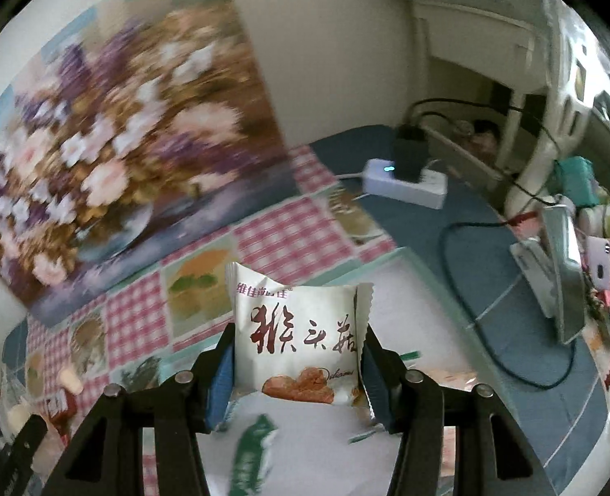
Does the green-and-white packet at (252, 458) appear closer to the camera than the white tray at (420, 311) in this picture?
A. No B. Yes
B
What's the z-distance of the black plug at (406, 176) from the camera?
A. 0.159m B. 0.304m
B
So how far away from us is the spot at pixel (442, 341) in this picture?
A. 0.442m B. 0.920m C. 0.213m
C
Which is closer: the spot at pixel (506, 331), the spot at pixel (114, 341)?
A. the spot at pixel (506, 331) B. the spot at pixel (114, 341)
A
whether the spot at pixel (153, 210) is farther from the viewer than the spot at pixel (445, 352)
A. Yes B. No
A
